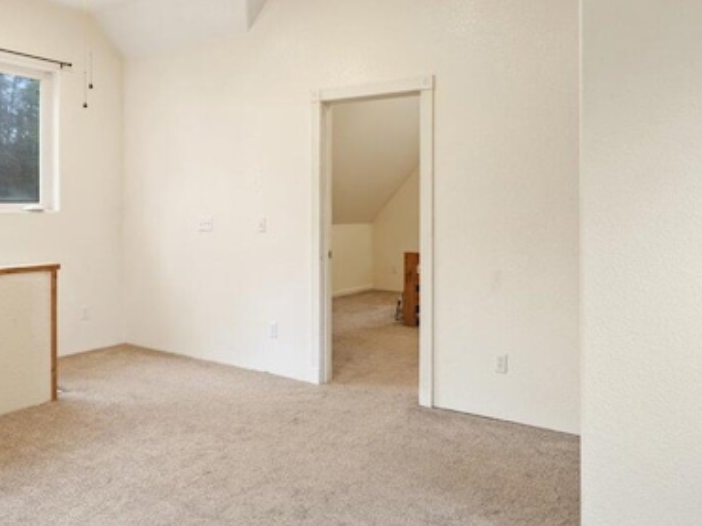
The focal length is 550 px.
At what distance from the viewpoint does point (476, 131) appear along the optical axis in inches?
130

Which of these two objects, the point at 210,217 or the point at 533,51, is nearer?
the point at 533,51

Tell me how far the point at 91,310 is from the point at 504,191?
150 inches

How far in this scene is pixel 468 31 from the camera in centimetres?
326

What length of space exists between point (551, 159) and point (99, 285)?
408 centimetres

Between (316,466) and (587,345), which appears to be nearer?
(587,345)

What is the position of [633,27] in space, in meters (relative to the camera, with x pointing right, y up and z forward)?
(0.93, 0.78, 1.71)

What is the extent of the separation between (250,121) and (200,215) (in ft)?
3.10

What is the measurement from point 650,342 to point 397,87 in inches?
93.7

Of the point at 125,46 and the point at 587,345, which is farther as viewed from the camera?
the point at 125,46

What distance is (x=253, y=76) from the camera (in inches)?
168

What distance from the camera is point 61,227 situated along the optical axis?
15.8ft

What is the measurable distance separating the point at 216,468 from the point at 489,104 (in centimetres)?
248

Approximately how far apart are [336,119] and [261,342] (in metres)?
2.61

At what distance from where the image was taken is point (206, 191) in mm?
4658

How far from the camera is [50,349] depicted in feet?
12.3

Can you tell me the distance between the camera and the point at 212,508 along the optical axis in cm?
237

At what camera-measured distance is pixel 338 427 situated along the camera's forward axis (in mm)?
3238

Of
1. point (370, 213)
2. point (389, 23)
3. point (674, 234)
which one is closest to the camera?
point (674, 234)

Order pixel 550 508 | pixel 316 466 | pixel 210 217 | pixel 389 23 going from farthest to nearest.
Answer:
pixel 210 217 > pixel 389 23 > pixel 316 466 > pixel 550 508

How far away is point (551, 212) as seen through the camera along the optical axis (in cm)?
307

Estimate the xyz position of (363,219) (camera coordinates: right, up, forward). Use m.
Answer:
(0.20, 0.67, 8.21)

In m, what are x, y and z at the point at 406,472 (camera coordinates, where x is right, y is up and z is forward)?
(0.27, -0.98, 2.67)
